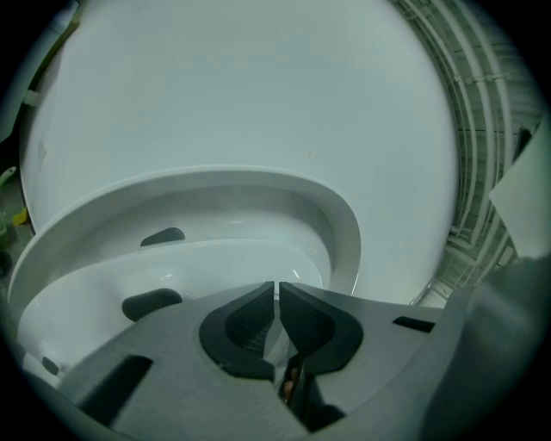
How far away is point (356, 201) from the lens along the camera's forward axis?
7.56 inches

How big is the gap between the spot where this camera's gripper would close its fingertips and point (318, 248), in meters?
0.093

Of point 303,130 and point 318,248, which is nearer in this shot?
point 303,130

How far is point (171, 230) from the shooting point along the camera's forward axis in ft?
0.345

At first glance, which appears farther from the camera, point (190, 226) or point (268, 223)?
point (268, 223)

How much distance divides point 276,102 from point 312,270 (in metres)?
0.219

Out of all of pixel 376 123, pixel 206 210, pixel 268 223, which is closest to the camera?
pixel 206 210

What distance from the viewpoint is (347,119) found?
0.490 feet

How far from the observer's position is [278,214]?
0.137m

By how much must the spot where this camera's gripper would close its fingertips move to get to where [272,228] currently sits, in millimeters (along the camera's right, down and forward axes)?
(-11, -42, 28)

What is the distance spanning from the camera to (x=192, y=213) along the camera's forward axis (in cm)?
9.5

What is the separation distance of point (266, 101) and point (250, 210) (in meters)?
0.113

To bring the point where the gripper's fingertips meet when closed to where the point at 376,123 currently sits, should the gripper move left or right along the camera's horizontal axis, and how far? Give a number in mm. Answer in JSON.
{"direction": "right", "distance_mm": 179}

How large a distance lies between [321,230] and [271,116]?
0.150 metres

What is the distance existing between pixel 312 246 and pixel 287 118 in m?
0.162

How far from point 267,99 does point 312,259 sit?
20.8 cm

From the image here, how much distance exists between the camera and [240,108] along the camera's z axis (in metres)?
0.098

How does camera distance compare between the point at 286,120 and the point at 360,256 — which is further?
the point at 360,256

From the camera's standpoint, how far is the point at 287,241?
0.493ft

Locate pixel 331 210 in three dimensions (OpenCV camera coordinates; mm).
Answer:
(71, -9, 157)

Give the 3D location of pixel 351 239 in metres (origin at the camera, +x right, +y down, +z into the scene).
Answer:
(0.113, 0.032, 0.177)

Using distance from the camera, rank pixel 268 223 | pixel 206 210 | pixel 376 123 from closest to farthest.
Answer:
1. pixel 206 210
2. pixel 268 223
3. pixel 376 123

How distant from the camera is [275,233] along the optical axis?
0.463 feet

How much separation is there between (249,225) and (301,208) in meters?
0.062

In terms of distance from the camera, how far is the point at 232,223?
0.391 ft

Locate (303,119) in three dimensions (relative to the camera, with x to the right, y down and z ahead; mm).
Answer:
(31, -110, 124)
